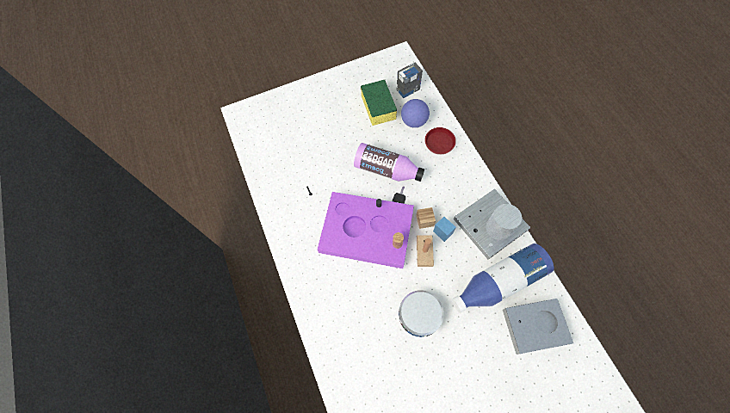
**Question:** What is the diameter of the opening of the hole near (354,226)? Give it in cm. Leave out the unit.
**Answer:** 4.9

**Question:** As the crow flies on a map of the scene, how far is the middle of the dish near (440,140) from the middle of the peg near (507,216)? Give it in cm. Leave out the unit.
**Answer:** 24.5

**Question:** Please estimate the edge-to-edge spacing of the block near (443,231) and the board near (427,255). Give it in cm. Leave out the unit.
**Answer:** 1.2

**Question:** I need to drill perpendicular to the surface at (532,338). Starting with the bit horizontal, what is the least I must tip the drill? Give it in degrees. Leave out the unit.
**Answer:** 90

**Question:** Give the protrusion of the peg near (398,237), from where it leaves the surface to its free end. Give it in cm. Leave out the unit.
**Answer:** 3.9

